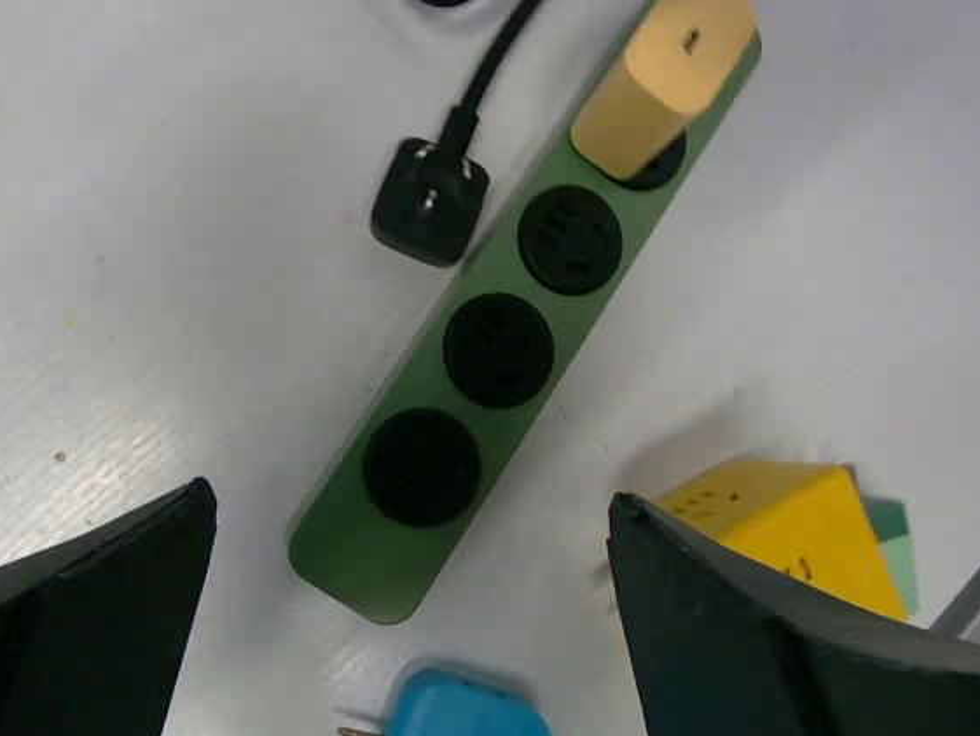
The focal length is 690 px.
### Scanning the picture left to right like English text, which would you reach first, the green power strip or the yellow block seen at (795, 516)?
the green power strip

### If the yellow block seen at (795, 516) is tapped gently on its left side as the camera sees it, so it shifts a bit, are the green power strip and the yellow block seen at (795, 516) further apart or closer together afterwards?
further apart

